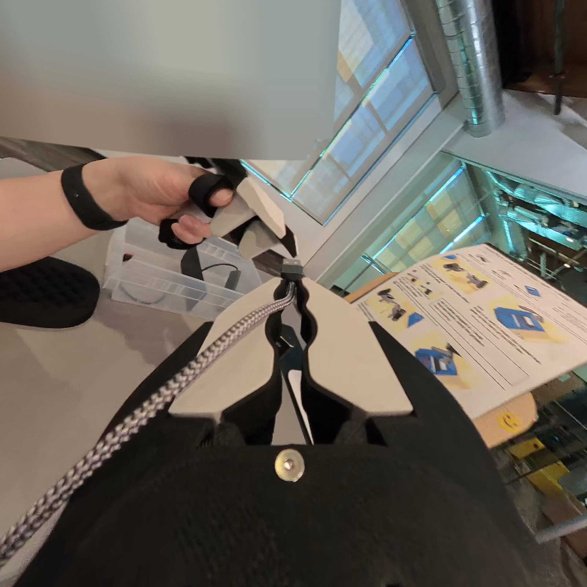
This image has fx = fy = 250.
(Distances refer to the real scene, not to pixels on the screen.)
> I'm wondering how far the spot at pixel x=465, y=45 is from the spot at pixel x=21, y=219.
About 322.8 centimeters
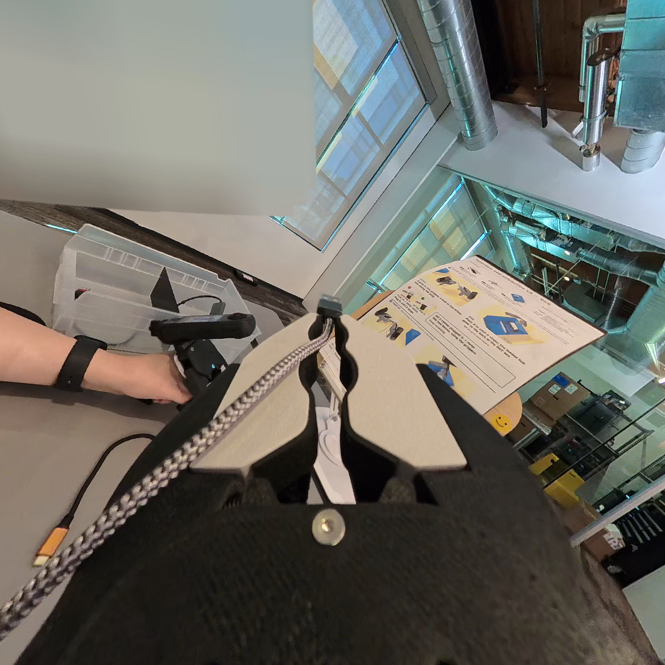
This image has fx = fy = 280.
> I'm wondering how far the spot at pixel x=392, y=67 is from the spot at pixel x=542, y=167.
About 175.6 centimeters
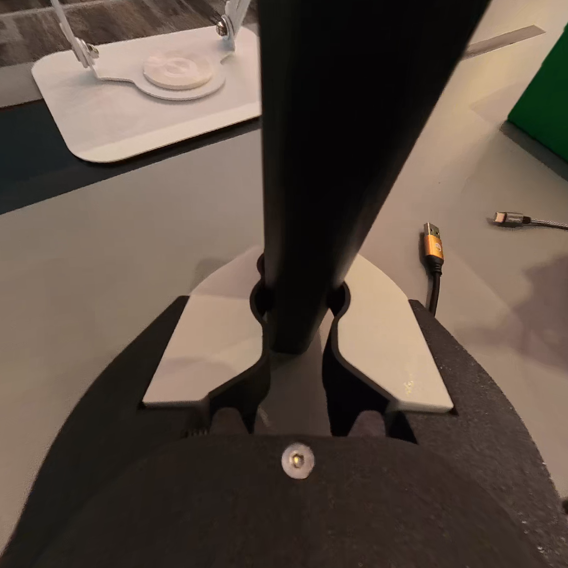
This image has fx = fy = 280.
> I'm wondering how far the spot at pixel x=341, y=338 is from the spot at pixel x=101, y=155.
About 23.6 centimeters
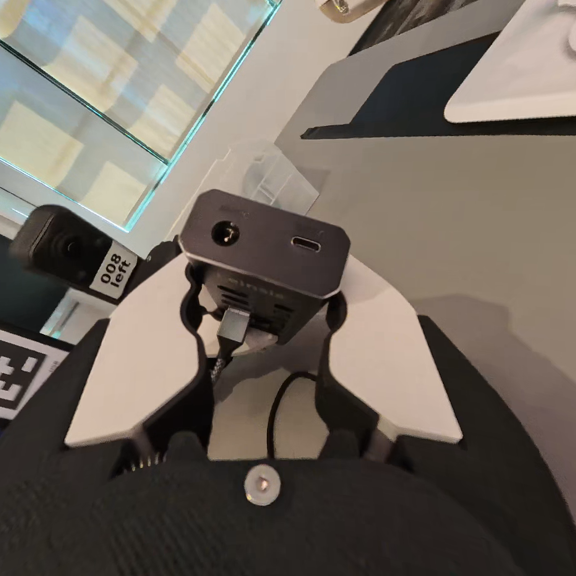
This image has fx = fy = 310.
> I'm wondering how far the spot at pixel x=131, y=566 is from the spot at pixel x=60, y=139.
About 303.2 centimeters
